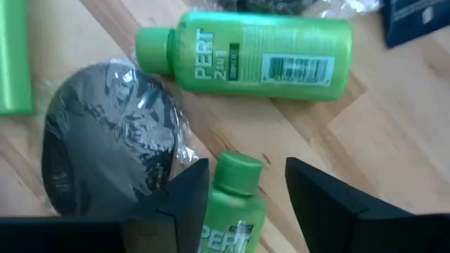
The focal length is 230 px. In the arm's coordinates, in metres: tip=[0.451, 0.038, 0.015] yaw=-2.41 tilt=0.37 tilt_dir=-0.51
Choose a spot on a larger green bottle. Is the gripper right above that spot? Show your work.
Larger green bottle: pixel (254, 52)
Going straight down, the gripper lands at: (251, 165)
Offset right in the picture ≈ 0.001 m
Offset up in the picture ≈ 0.052 m
Picture right, in the arm's axes = (cos(yaw), sin(yaw)) = (cos(-2.41), sin(-2.41)) = (-0.744, -0.668)
Picture up, in the arm's axes = (-sin(yaw), cos(yaw)) = (0.668, -0.744)
Move = offset right · picture right + offset up · picture up = 0.001 · (-0.744, -0.668) + 0.052 · (0.668, -0.744) = (0.034, -0.039) m
Goal = tip + move = (0.451, 0.038) + (0.034, -0.039) = (0.485, -0.001) m
Distance to move = √(0.034² + (-0.039)²) = 0.052 m
Lined up (within 0.02 m)? 0.052 ≥ 0.02, so no
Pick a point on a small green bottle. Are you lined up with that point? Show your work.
Small green bottle: pixel (232, 204)
Going straight down, the gripper lands at: (251, 165)
Offset right in the picture ≈ -0.009 m
Offset up in the picture ≈ -0.017 m
Picture right, in the arm's axes = (cos(yaw), sin(yaw)) = (cos(-2.41), sin(-2.41)) = (-0.744, -0.668)
Picture up, in the arm's axes = (-sin(yaw), cos(yaw)) = (0.668, -0.744)
Move = offset right · picture right + offset up · picture up = -0.009 · (-0.744, -0.668) + (-0.017) · (0.668, -0.744) = (-0.005, 0.019) m
Goal = tip + move = (0.451, 0.038) + (-0.005, 0.019) = (0.446, 0.057) m
Distance to move = √((-0.005)² + 0.019²) = 0.01965 m
Lined up (within 0.02 m)? 0.01965 < 0.02, so yes
